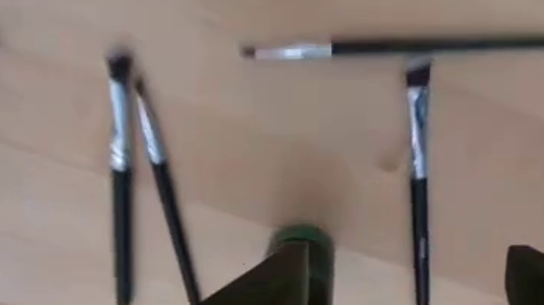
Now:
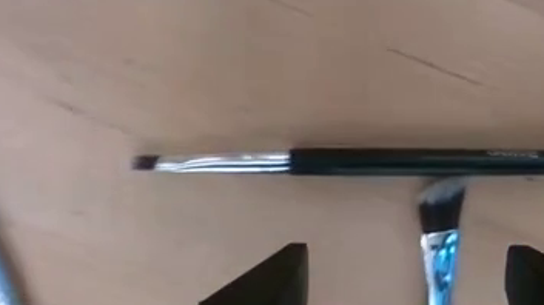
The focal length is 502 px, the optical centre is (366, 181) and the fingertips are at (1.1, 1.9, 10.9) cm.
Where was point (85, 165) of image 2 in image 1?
[211, 56]
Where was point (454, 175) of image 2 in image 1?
[423, 54]
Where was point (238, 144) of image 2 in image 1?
[301, 40]
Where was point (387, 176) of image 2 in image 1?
[386, 55]
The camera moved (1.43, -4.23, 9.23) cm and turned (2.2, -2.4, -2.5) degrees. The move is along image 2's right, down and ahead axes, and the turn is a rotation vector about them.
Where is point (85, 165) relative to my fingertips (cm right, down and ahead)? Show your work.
In image 1: (211, 56)
Lens distortion: small
Corrected for the turn = (211, 56) rotated by (-2.2, 2.4, 2.5) degrees = (240, 72)
Shift in x = 240 - 85 = 155 px
Pixels from centre = 240 - 366 = -126 px
Depth = (focal length × move right - pixels from centre × move ahead) / shift = (502 × 1.43 - (-126) × 9.23) / 155 = (717.86 - (-1162.98)) / 155 = 1880.84 / 155 = 12.1 cm
Right of the camera = (x - centre x) × depth / focal length = (85 - 366) × 12.1 / 502 = -6.8 cm
Down from the camera = (y - centre y) × depth / focal length = (165 - 181) × 12.1 / 502 = -0.4 cm
From the fingertips = (right, down, depth) - fingertips = (-6.8, -0.4, 12.1) - (1.1, 1.9, 10.9) = (-7.9, -2.3, 1.2) cm
If I closed now, would that point be between the fingertips? no
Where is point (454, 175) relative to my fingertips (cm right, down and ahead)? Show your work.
In image 1: (423, 54)
Lens distortion: small
Corrected for the turn = (423, 54) rotated by (-2.2, 2.4, 2.5) degrees = (449, 77)
Shift in y = 77 - 175 = -98 px
Pixels from centre = 77 - 181 = -104 px
Depth = (focal length × move down - pixels from centre × move ahead) / shift = (502 × (-4.23) - (-104) × 9.23) / (-98) = (-2123.46 - (-959.92)) / (-98) = -1163.54 / (-98) = 11.9 cm
Right of the camera = (x - centre x) × depth / focal length = (454 - 366) × 11.9 / 502 = 2.1 cm
Down from the camera = (y - centre y) × depth / focal length = (175 - 181) × 11.9 / 502 = -0.1 cm
From the fingertips = (right, down, depth) - fingertips = (2.1, -0.1, 11.9) - (1.1, 1.9, 10.9) = (1.0, -2.0, 1.0) cm
If I closed now, would that point be between the fingertips? no
